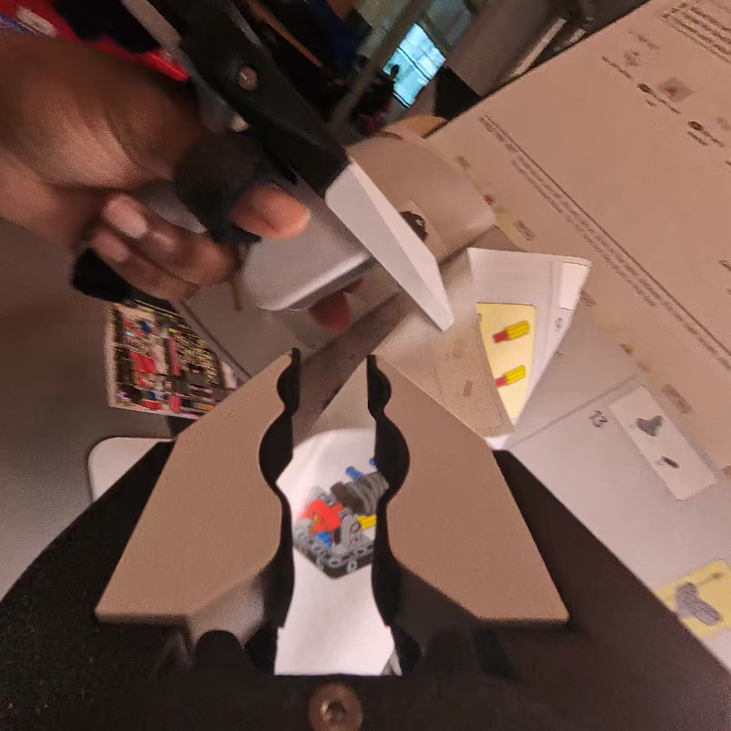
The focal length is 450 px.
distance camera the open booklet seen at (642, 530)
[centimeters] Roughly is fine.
22
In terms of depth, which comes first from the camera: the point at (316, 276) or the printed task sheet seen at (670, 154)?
point at (316, 276)
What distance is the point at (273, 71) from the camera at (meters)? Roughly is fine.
0.14
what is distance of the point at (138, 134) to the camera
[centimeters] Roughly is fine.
15
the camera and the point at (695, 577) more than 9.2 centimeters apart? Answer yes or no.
Yes
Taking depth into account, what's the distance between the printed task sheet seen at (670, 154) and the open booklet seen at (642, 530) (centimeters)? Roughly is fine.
23
